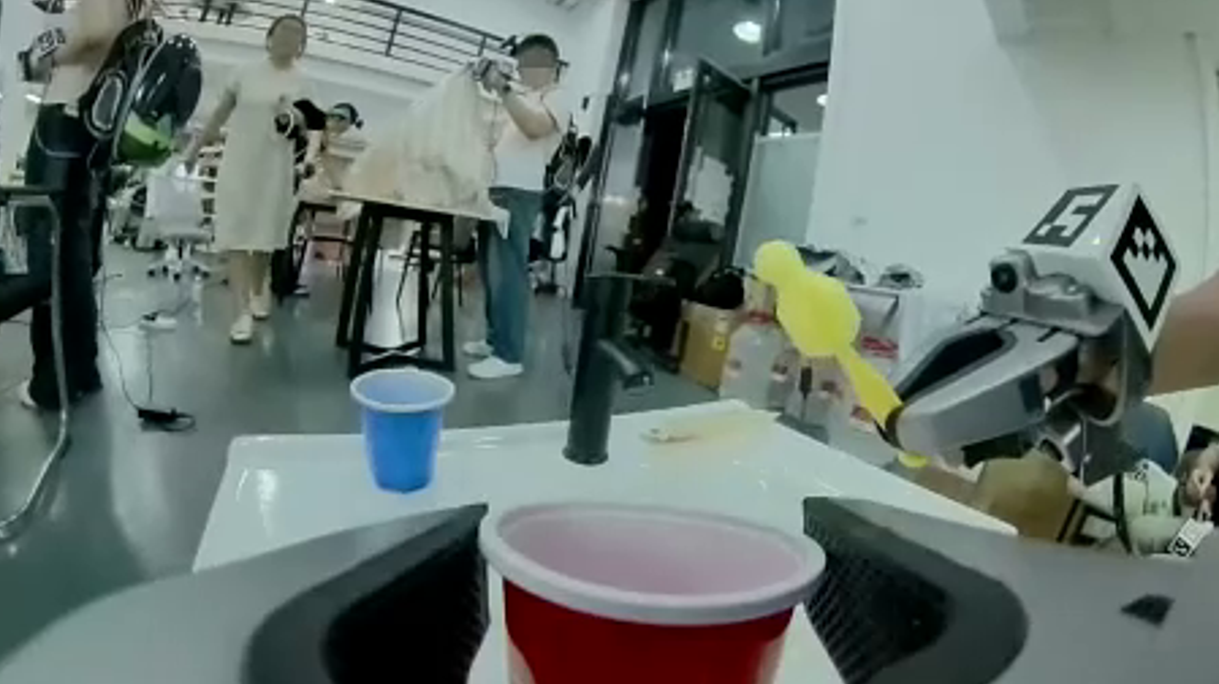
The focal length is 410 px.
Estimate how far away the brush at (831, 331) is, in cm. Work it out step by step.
Actual size ≈ 3.0 cm
Opposite edges: (801, 354), (858, 312)
Size in the image = √((858 − 801)² + (354 − 312)²) = 71 px
Distance = focal length × actual size ÷ size in the image = 410 × 3.0 ÷ 71 = 17.3 cm
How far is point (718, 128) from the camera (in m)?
3.451
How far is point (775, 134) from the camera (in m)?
3.420
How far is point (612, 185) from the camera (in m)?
4.462
